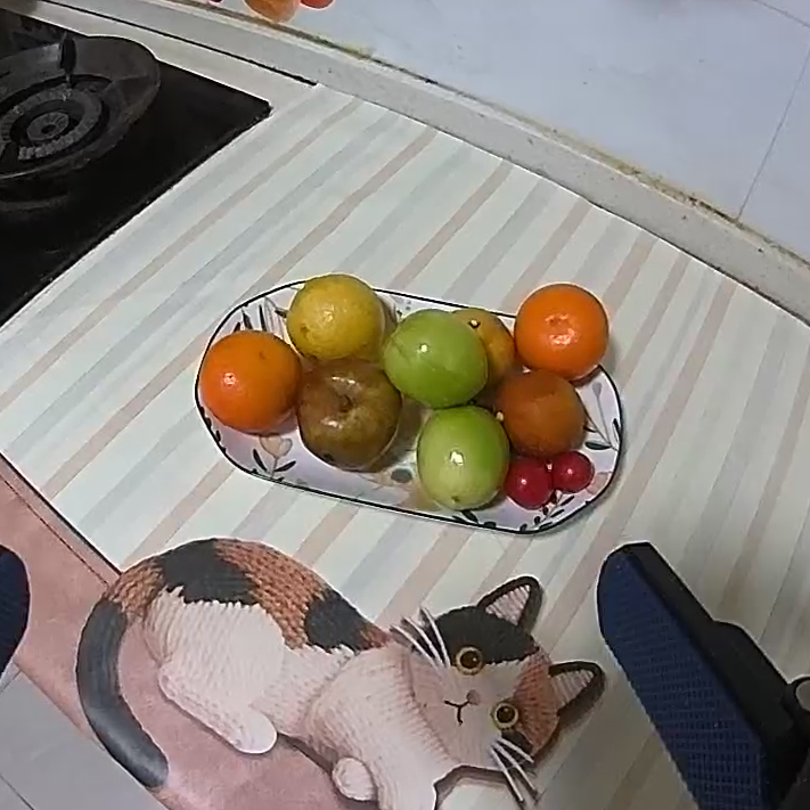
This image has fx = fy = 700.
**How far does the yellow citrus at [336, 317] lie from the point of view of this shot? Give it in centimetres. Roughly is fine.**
About 44 cm from the camera.

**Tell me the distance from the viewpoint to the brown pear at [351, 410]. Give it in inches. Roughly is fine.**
Estimated at 16 in.

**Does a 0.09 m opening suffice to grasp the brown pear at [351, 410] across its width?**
yes

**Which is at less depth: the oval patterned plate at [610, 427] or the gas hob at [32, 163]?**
the oval patterned plate

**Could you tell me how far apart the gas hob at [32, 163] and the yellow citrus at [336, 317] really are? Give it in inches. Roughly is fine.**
Around 14 in.

